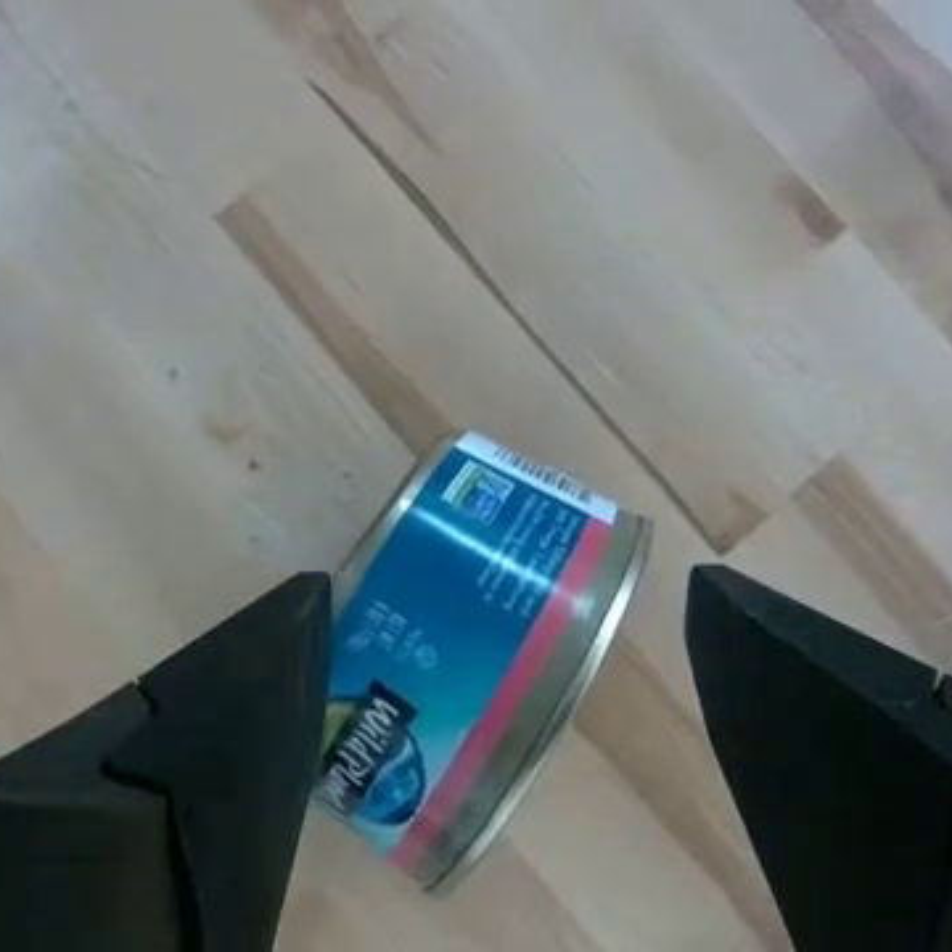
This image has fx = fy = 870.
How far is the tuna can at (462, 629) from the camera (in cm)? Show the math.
Actual span ≈ 7.4 cm
Edge pixels: (354, 826), (551, 469)
Apparent span = √((551 - 354)² + (826 - 469)²) = 408 px
Distance from the camera = focal length · actual span / apparent span = 870 · 7.4 / 408 = 15.8 cm
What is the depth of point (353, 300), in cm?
22.8
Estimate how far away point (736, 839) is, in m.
0.217
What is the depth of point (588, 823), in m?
0.216
